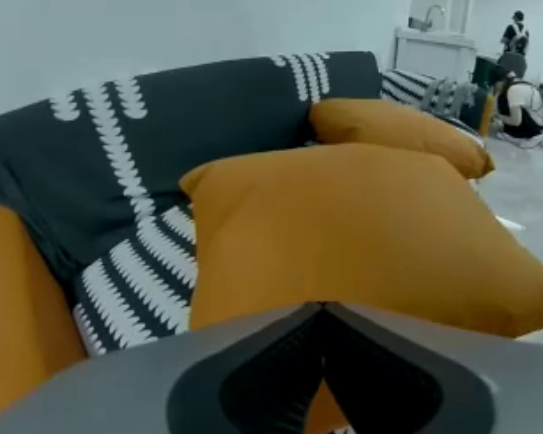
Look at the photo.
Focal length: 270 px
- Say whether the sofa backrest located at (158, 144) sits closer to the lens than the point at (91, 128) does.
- no
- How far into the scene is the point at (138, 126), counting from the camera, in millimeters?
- ~539 millimeters
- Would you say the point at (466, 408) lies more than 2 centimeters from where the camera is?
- yes
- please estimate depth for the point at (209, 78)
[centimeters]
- ~62.7 centimeters
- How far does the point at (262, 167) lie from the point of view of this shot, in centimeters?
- ~34.7 centimeters
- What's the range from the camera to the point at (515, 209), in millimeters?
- ~1042 millimeters
